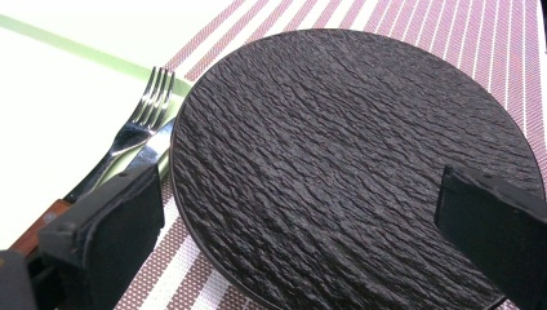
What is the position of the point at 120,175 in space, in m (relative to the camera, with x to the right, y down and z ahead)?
(-0.043, 0.006, 0.078)

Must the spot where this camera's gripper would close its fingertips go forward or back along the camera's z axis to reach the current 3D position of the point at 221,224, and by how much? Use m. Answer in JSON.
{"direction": "forward", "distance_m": 0.025}

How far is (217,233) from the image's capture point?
13.3 cm

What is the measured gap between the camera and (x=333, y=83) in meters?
0.207

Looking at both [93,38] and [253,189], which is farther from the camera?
[93,38]

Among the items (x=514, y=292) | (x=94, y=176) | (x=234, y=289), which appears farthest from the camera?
(x=94, y=176)

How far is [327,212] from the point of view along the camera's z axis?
15.1 centimetres

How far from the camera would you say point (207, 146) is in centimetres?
16.5

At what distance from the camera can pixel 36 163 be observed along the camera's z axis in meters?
0.178

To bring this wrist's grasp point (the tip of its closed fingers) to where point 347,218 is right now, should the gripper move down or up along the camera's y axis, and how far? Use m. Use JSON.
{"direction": "down", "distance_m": 0.028}

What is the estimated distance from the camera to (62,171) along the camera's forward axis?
174 millimetres

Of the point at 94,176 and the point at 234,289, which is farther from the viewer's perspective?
the point at 94,176

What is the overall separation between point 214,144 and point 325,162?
0.068 meters

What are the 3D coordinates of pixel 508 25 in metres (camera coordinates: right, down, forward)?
(0.229, -0.125, 0.271)

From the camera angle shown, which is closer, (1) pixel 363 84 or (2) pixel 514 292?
(2) pixel 514 292

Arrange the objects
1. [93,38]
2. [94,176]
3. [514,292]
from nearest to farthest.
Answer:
[514,292], [94,176], [93,38]

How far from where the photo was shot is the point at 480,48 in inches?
9.85

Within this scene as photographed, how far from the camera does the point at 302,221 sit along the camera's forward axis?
147mm

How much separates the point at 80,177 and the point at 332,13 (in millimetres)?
258

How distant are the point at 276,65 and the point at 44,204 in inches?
6.80

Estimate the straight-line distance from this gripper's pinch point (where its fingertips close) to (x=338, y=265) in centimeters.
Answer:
5.4

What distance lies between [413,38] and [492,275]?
24.1cm

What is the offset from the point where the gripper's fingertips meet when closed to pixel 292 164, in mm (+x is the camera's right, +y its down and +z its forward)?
(3, 0, 57)

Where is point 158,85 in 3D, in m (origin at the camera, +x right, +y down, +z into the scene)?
(-0.082, -0.049, 0.200)

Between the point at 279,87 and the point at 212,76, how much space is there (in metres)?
0.047

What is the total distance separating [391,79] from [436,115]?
4.1 centimetres

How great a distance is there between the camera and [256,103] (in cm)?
19.2
